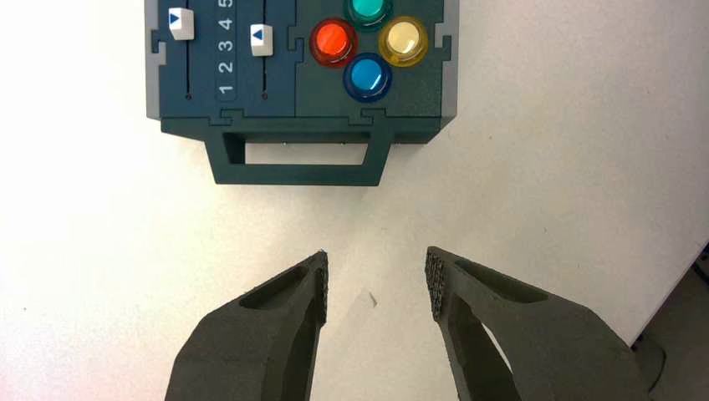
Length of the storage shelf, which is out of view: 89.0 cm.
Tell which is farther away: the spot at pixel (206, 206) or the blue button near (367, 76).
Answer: the spot at pixel (206, 206)
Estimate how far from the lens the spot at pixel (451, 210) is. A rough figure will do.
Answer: about 0.33 m
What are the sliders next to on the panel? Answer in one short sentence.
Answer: The sliders are next to a column of printed numbers.
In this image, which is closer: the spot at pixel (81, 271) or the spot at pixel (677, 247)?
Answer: the spot at pixel (677, 247)
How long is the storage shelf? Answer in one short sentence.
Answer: The storage shelf is 89.0 cm long.
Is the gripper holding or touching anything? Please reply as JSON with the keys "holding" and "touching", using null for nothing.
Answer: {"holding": null, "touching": null}
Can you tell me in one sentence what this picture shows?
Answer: A robot gripper's two dark fingers are open above a pale surface, facing a dark box with a handle, sliders and colourful round buttons.
